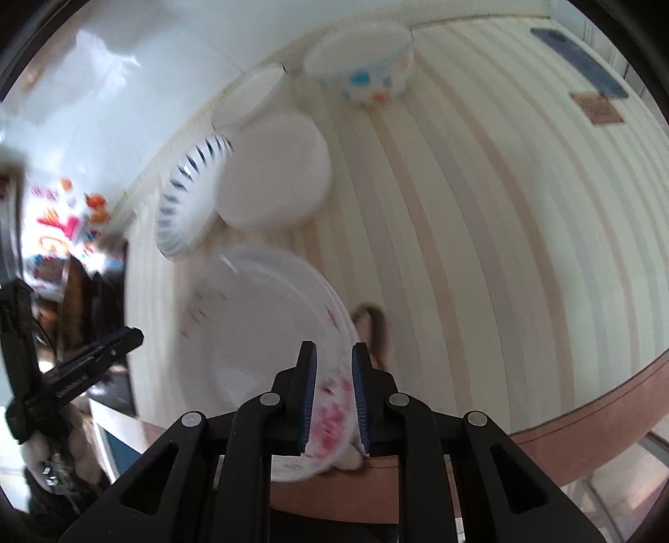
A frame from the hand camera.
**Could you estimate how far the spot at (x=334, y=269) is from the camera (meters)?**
I'd say 0.213 m.

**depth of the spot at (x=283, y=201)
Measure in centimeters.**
Depth: 18.1 cm.

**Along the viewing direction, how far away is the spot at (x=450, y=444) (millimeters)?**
Roughly 60 mm.

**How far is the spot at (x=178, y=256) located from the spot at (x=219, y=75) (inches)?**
It comes to 10.3 in.

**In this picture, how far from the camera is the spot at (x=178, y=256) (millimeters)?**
It's roughly 300 mm from the lens.

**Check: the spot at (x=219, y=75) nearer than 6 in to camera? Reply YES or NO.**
NO.

